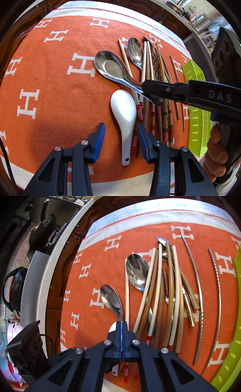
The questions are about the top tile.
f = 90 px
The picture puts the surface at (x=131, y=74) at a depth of 0.153 m.
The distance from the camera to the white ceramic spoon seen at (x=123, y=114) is 0.123 m.
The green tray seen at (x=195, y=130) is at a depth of 0.178 m.
